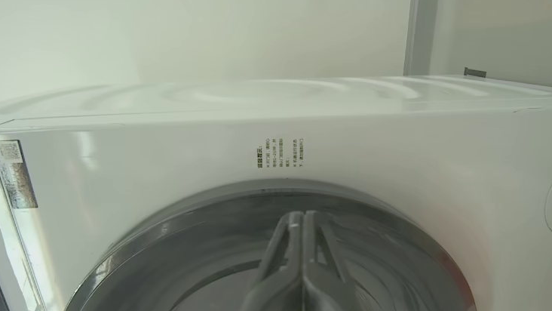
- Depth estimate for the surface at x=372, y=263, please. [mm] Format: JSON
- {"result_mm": 406}
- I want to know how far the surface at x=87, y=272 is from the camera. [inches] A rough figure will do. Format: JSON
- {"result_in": 17}
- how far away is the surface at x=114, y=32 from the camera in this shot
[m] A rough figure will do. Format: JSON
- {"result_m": 0.90}
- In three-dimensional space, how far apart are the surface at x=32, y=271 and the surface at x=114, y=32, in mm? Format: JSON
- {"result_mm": 619}
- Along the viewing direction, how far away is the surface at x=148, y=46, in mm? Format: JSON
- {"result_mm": 908}
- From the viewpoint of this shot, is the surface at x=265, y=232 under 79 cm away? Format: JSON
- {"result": true}
